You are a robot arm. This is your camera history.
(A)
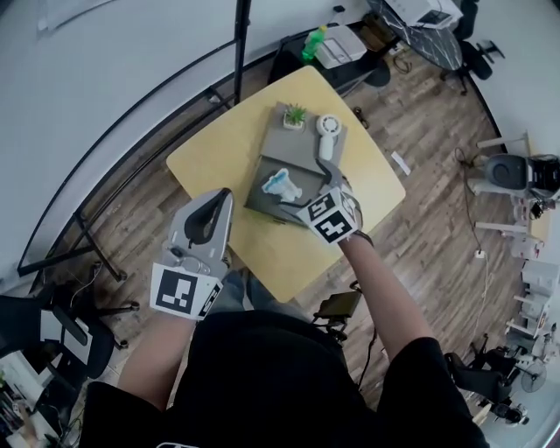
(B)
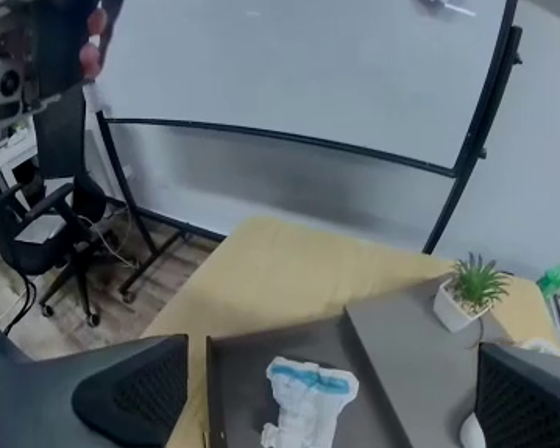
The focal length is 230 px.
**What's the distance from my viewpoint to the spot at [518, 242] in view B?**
I'd estimate 25.5 in.

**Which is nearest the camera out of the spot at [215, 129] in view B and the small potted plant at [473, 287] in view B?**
That would be the small potted plant at [473, 287] in view B.

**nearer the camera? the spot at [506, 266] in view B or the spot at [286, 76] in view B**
The spot at [286, 76] in view B, it seems.

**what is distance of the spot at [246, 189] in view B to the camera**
The spot at [246, 189] in view B sits about 45.2 in away.

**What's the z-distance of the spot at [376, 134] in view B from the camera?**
About 17.8 in.

